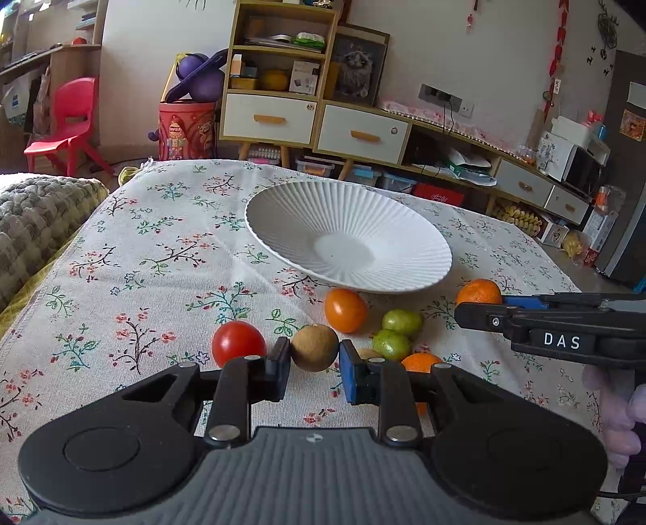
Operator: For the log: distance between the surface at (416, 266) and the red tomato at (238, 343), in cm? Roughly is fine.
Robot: 19 centimetres
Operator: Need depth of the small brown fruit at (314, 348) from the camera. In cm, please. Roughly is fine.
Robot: 14 centimetres
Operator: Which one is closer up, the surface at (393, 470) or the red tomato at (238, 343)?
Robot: The surface at (393, 470)
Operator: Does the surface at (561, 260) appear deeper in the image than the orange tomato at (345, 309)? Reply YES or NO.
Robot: YES
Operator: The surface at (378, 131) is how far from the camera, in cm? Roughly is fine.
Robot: 111 centimetres
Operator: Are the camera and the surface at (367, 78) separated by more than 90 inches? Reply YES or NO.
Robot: NO
